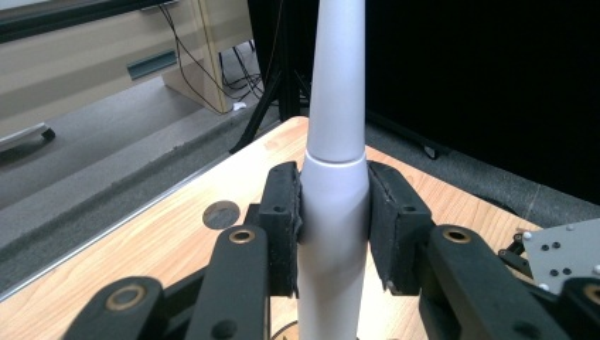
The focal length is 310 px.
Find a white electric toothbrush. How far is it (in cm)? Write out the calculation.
Location: (334, 177)
Edge pixels: (303, 169), (367, 170)
Size in the image = √((367 - 303)² + (170 - 169)²) = 64 px
Actual size ≈ 1.9 cm
Depth = focal length · actual size / size in the image = 310 · 1.9 / 64 = 9.2 cm
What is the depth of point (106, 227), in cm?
116.4
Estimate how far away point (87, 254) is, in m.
0.370
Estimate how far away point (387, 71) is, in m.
1.199
